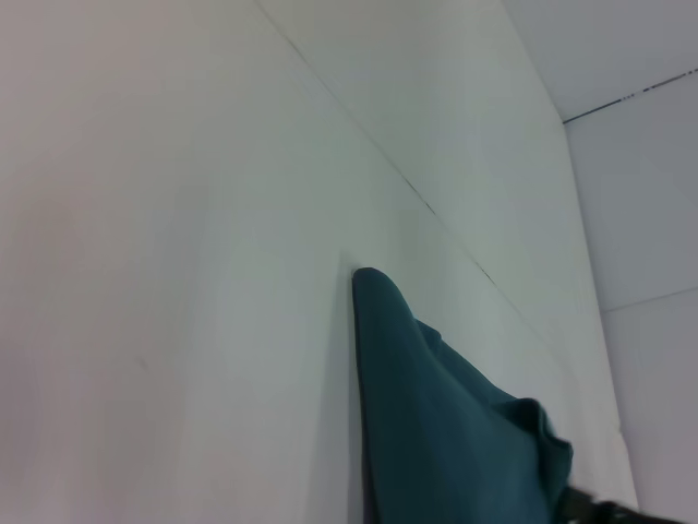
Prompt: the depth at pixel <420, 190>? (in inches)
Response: around 19.7 in

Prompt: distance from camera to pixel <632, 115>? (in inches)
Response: around 42.5 in

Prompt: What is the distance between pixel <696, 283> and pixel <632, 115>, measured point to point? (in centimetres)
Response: around 31.6 cm

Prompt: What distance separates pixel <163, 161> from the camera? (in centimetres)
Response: around 26.5 cm

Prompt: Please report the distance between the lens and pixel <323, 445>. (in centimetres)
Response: around 30.2 cm

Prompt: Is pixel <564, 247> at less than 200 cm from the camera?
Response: yep

